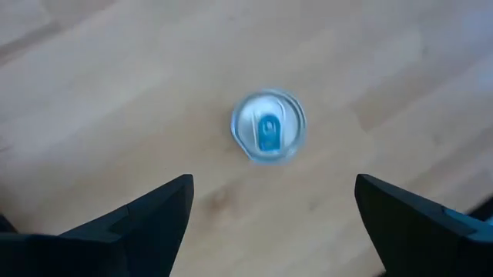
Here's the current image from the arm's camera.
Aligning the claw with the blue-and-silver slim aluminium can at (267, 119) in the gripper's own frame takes 12 millimeters to the right and 23 millimeters down.
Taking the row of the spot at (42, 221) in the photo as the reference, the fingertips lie above it.
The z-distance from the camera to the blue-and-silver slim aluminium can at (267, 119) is 302 millimeters.
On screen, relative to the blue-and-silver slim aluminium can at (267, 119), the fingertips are lower.
